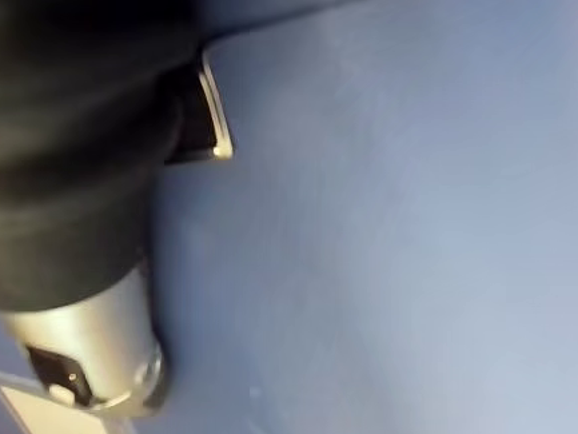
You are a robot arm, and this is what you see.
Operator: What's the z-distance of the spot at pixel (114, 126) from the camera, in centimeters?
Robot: Depth: 6.9 cm.
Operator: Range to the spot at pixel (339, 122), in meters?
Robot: Maybe 0.073 m.
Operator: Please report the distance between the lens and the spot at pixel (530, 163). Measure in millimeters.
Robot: That's 66 mm.
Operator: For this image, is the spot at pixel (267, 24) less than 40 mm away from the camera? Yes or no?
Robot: No
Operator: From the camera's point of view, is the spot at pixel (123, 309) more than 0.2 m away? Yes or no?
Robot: No
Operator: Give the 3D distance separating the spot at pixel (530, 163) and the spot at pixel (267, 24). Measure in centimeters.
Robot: Around 4.7 cm, point to point.
